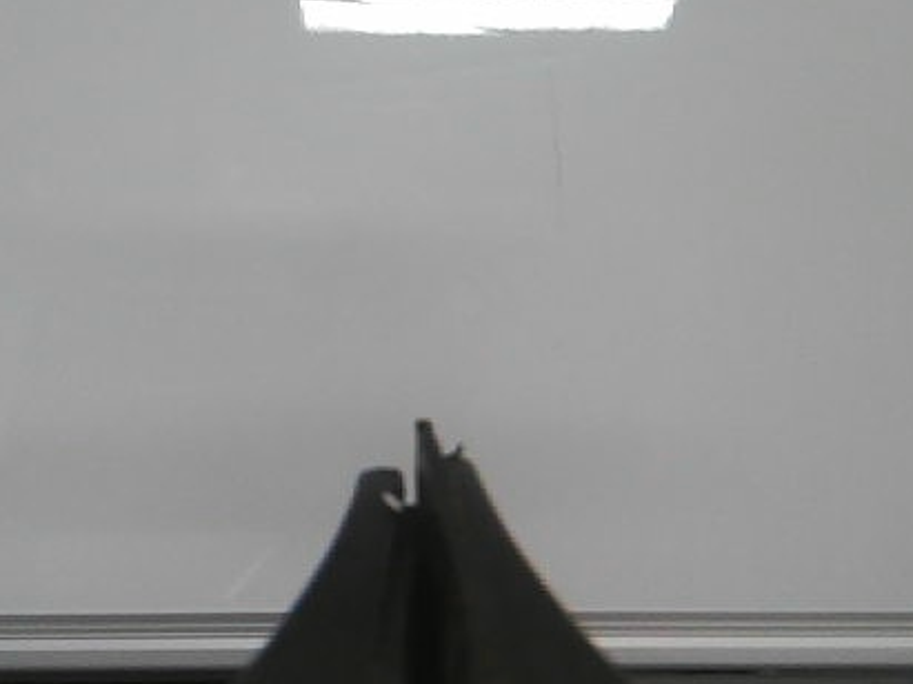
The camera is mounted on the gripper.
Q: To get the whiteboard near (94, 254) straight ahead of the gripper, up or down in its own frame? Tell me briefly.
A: It's down.
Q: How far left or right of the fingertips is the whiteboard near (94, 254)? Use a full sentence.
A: The left/right displacement of the whiteboard relative to the tool tip is 10.1 centimeters to the left.
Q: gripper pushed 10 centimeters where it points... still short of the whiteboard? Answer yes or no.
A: yes
